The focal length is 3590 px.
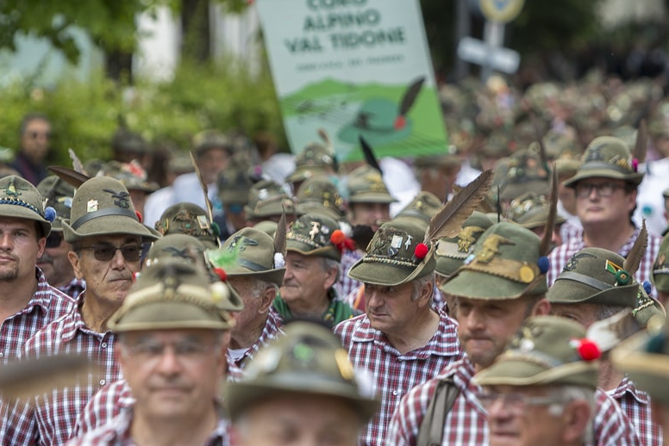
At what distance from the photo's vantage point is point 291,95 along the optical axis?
94.2 ft

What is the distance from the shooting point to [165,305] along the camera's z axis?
34.6 ft

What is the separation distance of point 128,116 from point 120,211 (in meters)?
24.5

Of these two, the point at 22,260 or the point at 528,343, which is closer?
the point at 528,343

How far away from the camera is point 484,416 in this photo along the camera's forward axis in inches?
475

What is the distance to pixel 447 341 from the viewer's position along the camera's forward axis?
15.9 metres

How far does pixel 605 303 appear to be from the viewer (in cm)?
1516

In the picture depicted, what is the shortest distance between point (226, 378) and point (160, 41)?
172 ft

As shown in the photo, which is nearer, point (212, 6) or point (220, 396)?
point (220, 396)

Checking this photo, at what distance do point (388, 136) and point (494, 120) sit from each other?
1592cm

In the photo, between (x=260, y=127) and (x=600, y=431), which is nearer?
(x=600, y=431)

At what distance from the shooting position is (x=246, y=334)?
16031mm

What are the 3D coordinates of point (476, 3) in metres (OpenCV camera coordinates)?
(2.69, -4.16, 68.01)

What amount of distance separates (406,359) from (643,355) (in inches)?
266

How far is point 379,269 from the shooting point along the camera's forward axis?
15666 mm

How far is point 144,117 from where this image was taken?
139 ft

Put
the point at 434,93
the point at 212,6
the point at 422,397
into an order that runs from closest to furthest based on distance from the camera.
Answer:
the point at 422,397 → the point at 434,93 → the point at 212,6

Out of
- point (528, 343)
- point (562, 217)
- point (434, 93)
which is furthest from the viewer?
point (434, 93)

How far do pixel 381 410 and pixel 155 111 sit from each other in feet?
94.0

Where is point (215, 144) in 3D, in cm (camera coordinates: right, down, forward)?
(-106, -70, 3179)

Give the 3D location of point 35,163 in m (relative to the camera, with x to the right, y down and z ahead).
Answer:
(-2.61, -0.52, 31.31)

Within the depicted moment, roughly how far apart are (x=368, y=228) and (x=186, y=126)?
22652 millimetres

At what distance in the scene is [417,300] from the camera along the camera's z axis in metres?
15.8
